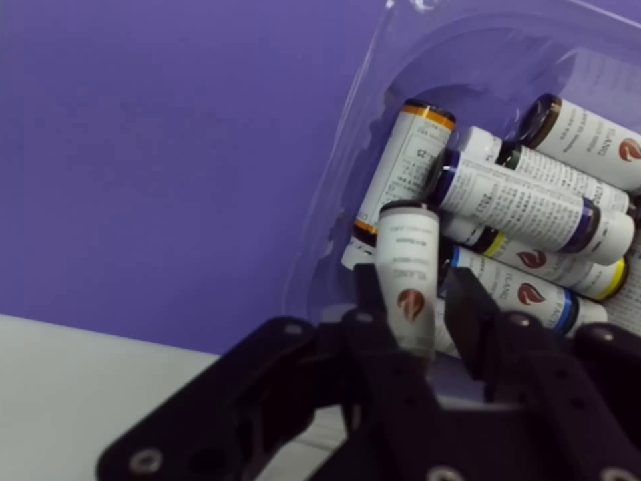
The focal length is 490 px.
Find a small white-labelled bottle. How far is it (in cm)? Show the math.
Location: (594, 279)
Endpoints: (451, 239), (624, 282)
Apparent size = √((624 − 451)² + (282 − 239)²) = 178 px
True size ≈ 7.5 cm
Depth = focal length × true size / apparent size = 490 × 7.5 / 178 = 20.6 cm
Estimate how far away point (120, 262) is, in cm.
24.1
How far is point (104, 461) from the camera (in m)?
0.079
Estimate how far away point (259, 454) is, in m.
0.104
